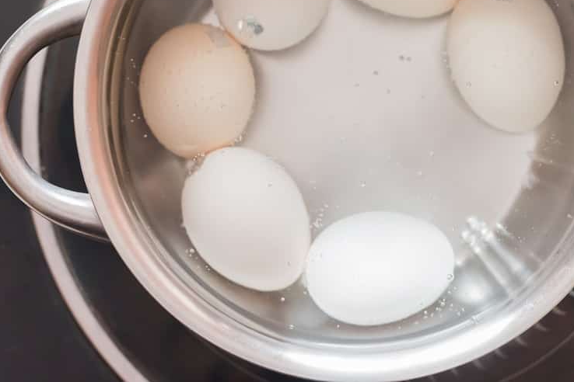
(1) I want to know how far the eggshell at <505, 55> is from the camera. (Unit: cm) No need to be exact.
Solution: 42
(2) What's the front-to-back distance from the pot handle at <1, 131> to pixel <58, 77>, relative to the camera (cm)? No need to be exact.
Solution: 6
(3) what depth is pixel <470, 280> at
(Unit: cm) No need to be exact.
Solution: 44
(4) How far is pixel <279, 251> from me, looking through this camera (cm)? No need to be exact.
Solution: 42
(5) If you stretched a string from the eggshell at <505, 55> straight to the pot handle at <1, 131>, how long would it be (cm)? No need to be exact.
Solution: 18
